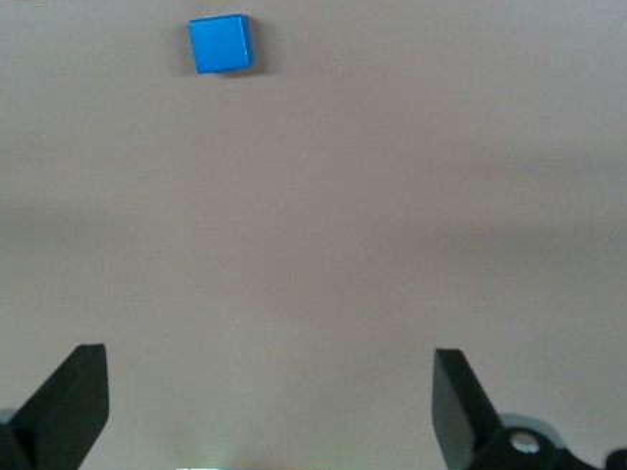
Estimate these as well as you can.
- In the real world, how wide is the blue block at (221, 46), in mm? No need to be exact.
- 53 mm
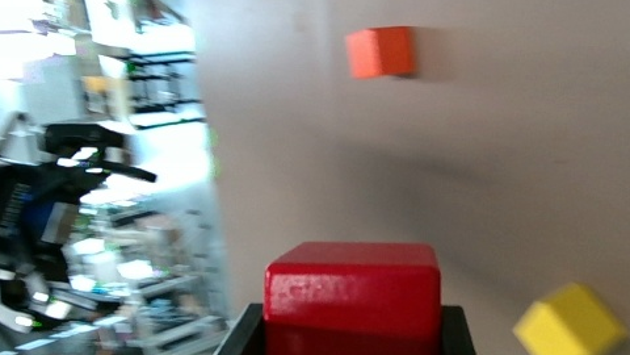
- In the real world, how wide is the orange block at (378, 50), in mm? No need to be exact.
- 50 mm
